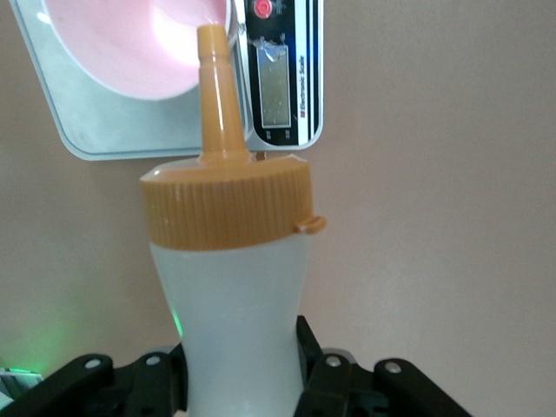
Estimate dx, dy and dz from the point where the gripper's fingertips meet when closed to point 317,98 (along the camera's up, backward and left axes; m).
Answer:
(0.140, -0.078, -0.038)

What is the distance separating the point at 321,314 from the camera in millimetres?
358

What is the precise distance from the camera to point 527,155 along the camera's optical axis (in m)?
0.264

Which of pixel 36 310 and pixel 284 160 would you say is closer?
pixel 284 160

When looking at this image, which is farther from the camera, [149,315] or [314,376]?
[149,315]

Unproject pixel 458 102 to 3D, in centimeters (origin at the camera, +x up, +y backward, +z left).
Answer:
(8.2, -25.2, -13.4)

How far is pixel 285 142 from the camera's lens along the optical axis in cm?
25.8

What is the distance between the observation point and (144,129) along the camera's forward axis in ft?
0.814

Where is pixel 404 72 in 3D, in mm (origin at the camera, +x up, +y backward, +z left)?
(101, -246, -91)

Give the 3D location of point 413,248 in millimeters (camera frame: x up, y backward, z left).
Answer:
(-35, -311, -124)

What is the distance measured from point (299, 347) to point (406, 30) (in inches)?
8.75

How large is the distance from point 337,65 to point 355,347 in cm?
29.2

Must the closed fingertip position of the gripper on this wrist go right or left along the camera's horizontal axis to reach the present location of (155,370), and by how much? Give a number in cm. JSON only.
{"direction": "left", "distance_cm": 3.0}

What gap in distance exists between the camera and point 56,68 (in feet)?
0.765

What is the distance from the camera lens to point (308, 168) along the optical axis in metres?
0.275

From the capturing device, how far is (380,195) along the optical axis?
0.291 m

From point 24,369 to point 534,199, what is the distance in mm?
626

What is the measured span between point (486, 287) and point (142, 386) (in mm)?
330

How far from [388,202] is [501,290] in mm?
149

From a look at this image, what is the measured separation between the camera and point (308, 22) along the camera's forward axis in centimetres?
22.1

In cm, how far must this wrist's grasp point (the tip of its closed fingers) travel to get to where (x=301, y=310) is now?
20.2

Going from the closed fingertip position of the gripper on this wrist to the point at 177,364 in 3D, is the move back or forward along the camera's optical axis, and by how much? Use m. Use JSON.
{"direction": "back", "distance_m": 0.046}

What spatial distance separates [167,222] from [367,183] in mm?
214

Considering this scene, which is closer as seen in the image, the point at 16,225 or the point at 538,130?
the point at 538,130

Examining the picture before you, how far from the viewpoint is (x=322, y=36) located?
0.791ft

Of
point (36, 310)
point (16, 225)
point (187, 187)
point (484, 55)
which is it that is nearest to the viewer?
point (187, 187)

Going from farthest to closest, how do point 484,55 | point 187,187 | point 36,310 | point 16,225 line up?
point 36,310 → point 16,225 → point 484,55 → point 187,187
